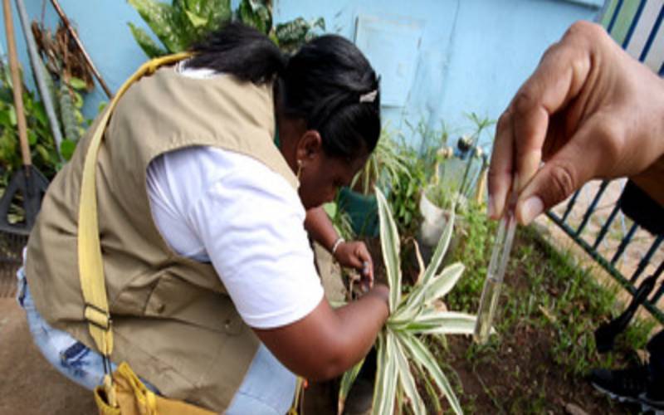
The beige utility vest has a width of 0.538 m.
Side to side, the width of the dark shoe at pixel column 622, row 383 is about 0.091 m.
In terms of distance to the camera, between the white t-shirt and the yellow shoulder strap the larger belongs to the yellow shoulder strap.
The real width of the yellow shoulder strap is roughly 0.035 m.
